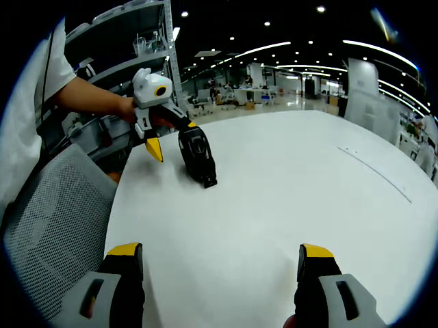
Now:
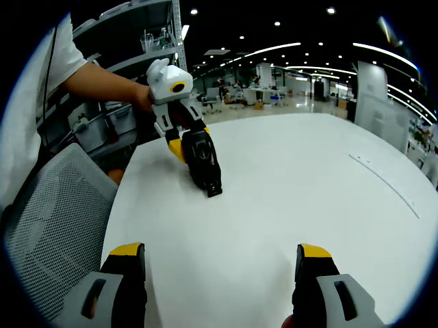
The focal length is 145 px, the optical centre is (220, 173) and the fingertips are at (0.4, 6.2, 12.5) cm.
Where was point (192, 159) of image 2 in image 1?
[189, 153]
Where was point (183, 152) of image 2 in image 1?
[180, 147]
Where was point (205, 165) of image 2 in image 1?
[201, 158]
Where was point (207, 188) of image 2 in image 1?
[204, 180]
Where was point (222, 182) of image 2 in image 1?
[217, 174]
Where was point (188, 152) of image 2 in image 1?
[185, 147]
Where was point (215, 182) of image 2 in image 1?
[210, 174]
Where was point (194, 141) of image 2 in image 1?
[190, 137]
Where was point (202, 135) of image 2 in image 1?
[197, 132]
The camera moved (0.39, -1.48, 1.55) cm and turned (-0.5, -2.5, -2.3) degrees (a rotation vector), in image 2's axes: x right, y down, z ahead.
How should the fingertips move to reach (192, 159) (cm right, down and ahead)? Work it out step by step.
Same point in image 1: (189, 153)
Lens distortion: small
Corrected for the turn = (189, 153) rotated by (0.5, 2.5, 2.3) degrees = (196, 151)
Disparity in y = 151 − 159 = -8 px, too small to triangulate
Depth ≈ 22.9 cm
Right of the camera = (x − centre x) × depth ÷ focal length = (192 − 220) × 22.9 ÷ 145 = -4.4 cm
Down from the camera = (y − centre y) × depth ÷ focal length = (159 − 173) × 22.9 ÷ 145 = -2.2 cm
From the fingertips = (right, down, depth) − fingertips = (-4.4, -2.2, 22.9) − (0.4, 6.2, 12.5) = (-4.8, -8.4, 10.4) cm
If I closed now, would that point be between the fingertips? no
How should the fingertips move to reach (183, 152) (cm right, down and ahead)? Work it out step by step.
Same point in image 1: (180, 147)
Lens distortion: small
Corrected for the turn = (180, 147) rotated by (0.5, 2.5, 2.3) degrees = (188, 145)
Disparity in y = 145 − 152 = -7 px, too small to triangulate
Depth ≈ 25.4 cm
Right of the camera ≈ -6.7 cm
Down from the camera ≈ -3.9 cm
From the fingertips = (right, down, depth) − fingertips = (-6.7, -3.9, 25.4) − (0.4, 6.2, 12.5) = (-7.1, -10.1, 12.9) cm
If I closed now, would that point be between the fingertips? no
